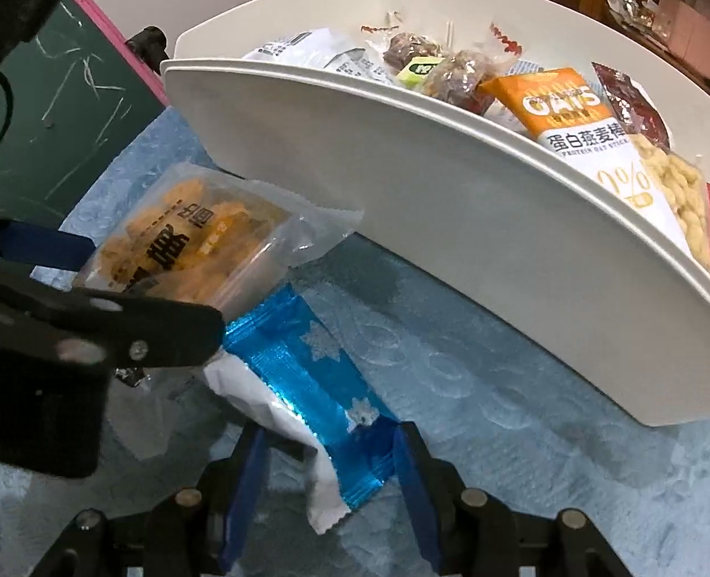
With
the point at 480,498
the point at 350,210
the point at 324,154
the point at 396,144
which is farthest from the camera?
the point at 350,210

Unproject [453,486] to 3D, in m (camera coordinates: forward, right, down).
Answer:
(0.078, 0.027, 0.051)

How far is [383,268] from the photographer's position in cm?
15.4

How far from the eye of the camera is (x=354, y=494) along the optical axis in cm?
10.1

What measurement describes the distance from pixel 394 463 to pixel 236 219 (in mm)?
107

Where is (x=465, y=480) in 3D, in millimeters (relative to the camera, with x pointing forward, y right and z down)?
(110, 42, 68)

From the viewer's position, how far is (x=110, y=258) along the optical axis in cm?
13.1

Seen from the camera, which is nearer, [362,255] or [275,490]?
[275,490]

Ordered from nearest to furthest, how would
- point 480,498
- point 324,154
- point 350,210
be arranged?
point 480,498, point 324,154, point 350,210

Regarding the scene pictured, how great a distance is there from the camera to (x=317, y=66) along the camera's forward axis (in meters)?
0.13

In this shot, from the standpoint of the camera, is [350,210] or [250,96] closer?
[250,96]

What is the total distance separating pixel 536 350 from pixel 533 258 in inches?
2.14

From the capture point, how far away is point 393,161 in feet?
0.34

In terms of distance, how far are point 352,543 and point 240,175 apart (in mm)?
186

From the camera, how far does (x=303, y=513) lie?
10.7cm

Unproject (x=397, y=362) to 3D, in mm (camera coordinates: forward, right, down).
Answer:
(133, 17, 28)

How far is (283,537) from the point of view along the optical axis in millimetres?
103

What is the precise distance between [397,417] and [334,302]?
5.4cm

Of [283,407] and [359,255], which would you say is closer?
[283,407]

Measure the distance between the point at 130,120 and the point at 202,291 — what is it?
0.50 m

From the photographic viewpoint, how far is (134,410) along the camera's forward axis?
3.86 inches

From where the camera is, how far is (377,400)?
114 mm

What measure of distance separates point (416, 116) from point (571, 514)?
109 millimetres
